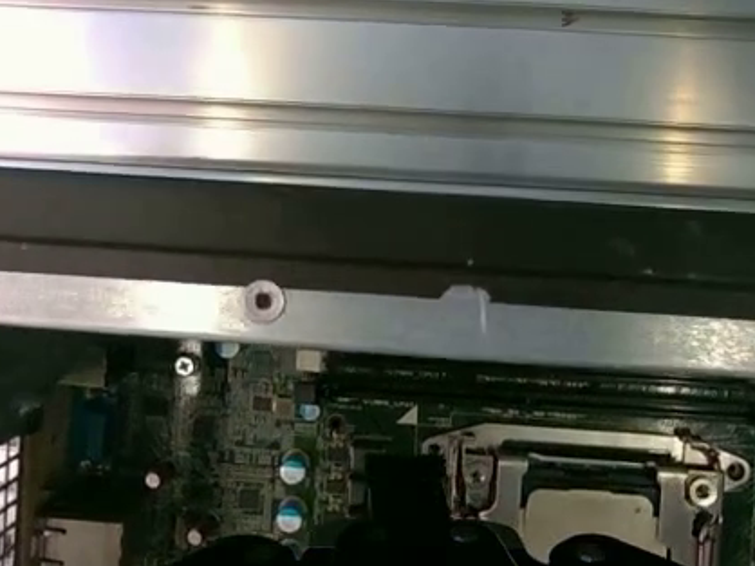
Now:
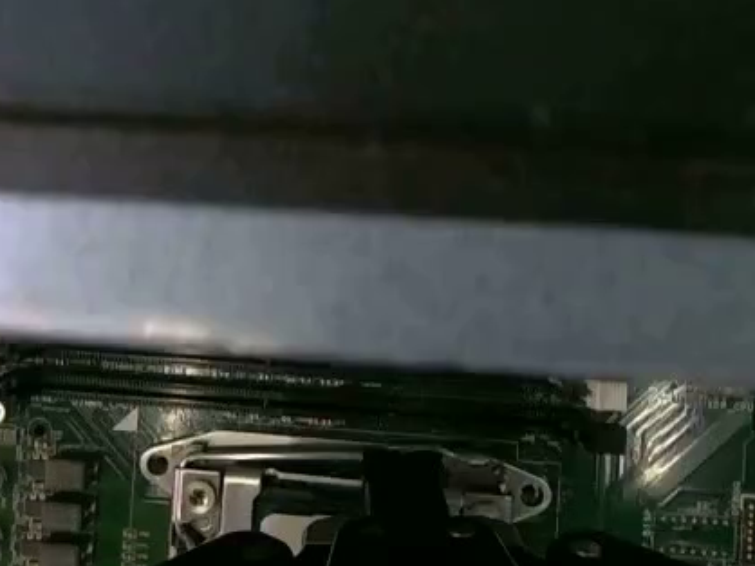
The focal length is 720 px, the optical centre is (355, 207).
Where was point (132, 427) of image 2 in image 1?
[413, 421]
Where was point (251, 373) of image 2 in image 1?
[511, 377]
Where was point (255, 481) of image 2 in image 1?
[524, 464]
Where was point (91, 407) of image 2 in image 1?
[379, 405]
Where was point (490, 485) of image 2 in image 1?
[705, 464]
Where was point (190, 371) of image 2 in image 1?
[461, 377]
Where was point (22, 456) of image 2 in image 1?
[322, 445]
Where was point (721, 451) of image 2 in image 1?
out of view
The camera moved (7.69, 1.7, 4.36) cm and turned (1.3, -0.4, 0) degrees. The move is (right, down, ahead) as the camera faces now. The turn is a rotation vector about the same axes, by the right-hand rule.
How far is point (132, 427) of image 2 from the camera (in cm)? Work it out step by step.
In image 1: (413, 421)
Lens distortion: small
Corrected for the turn = (413, 421) rotated by (-1.3, 0.4, 0) degrees = (418, 439)
Parallax in x = 418 - 132 = 286 px
Pixels from centre = 418 - 355 = 63 px
Depth = (focal length · move right - pixels from centre · move ahead) / parallax = (720 · 7.69 - 63 · 4.36) / 286 = (5536.8 - 274.68) / 286 = 5262.12 / 286 = 18.4 cm
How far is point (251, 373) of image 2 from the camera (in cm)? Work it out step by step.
In image 1: (511, 377)
Lens distortion: small
Corrected for the turn = (511, 377) rotated by (-1.3, 0.4, 0) degrees = (517, 395)
Parallax in x = 517 - 251 = 266 px
Pixels from centre = 517 - 355 = 162 px
Depth = (focal length · move right - pixels from centre · move ahead) / parallax = (720 · 7.69 - 162 · 4.36) / 266 = (5536.8 - 706.32) / 266 = 4830.48 / 266 = 18.2 cm
